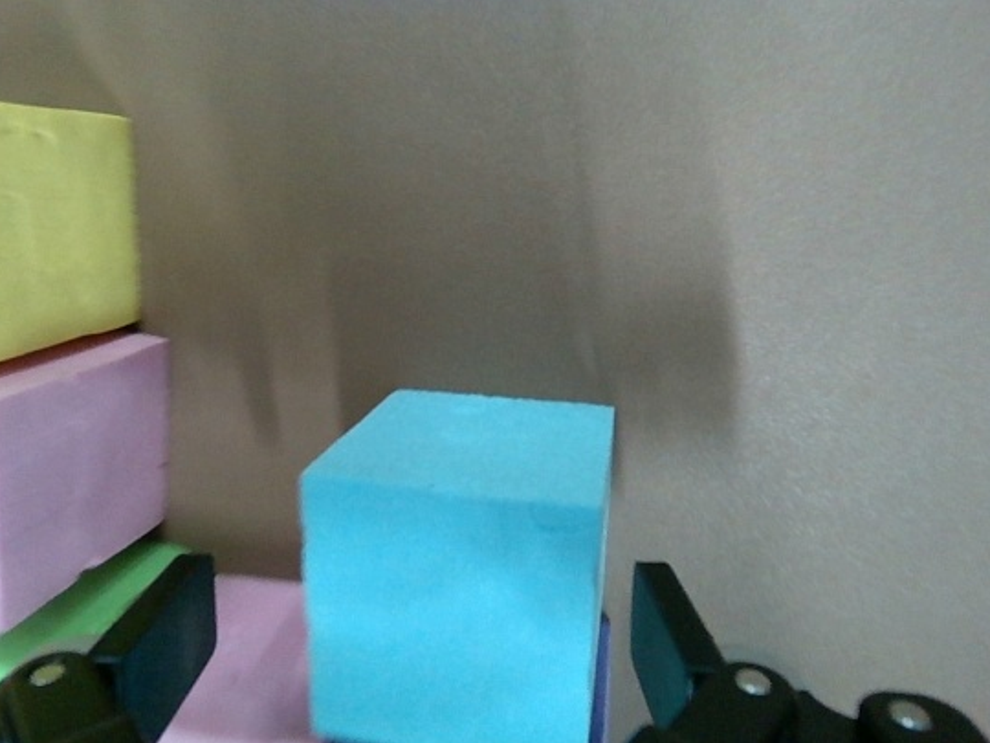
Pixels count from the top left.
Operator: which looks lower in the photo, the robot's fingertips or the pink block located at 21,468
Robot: the robot's fingertips
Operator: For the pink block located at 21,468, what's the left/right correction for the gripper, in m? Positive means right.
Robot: -0.092
